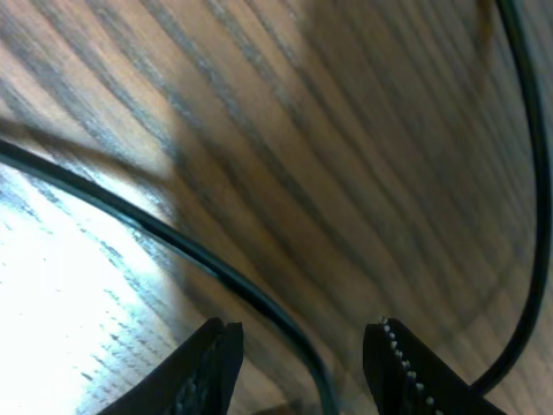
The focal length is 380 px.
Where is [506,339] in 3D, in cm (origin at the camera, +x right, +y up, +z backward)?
(8.6, -5.0, -13.3)

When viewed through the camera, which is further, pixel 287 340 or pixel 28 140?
pixel 287 340

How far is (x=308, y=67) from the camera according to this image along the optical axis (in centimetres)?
9.7

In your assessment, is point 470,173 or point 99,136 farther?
point 470,173

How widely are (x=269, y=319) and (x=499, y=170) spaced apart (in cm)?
8.7

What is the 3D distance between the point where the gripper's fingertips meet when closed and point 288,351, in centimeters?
2.4

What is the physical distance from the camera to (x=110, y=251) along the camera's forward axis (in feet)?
0.327

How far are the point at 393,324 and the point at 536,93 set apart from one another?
0.281 ft

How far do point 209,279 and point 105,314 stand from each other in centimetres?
2.8

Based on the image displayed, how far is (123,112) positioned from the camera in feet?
0.302

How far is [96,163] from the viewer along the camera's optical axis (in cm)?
9.4

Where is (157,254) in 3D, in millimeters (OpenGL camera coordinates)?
(-31, -12, -102)

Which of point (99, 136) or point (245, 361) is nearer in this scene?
point (99, 136)

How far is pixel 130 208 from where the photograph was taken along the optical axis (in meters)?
0.098

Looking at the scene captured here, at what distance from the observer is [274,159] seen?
101 millimetres

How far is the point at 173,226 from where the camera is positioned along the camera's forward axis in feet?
0.331

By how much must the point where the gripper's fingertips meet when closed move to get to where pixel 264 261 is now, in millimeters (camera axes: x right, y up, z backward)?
(-10, 19, -13)

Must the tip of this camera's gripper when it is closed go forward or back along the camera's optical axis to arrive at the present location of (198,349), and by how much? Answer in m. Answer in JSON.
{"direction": "back", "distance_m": 0.017}

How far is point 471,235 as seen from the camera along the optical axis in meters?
0.119

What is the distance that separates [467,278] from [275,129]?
8.2 centimetres

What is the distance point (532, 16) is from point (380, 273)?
0.089 metres

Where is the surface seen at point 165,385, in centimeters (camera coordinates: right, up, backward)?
(-1.9, -3.0, -6.4)

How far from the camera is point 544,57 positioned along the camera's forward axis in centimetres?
10.8

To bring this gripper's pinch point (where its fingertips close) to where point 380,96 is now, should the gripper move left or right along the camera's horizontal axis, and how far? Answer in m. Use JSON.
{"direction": "right", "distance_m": 0.023}

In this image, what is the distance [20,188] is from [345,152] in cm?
8.1
